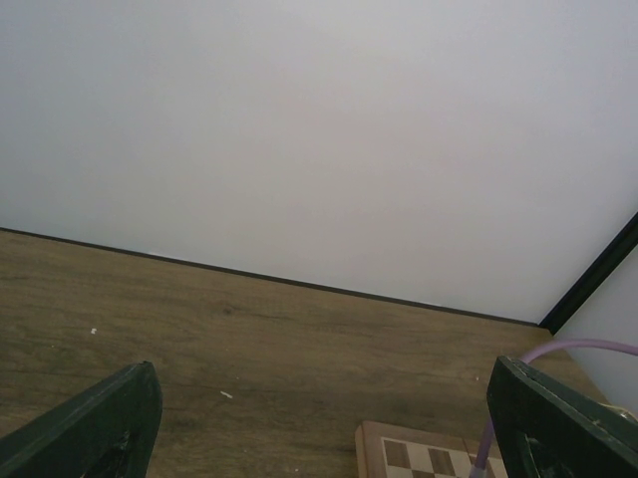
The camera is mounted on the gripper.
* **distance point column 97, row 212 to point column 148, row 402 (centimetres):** 60.9
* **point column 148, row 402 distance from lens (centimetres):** 8.9
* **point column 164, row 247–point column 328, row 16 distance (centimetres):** 43.7
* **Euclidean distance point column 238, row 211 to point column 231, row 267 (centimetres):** 11.5
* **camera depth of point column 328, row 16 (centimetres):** 51.0
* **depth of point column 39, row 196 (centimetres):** 57.6
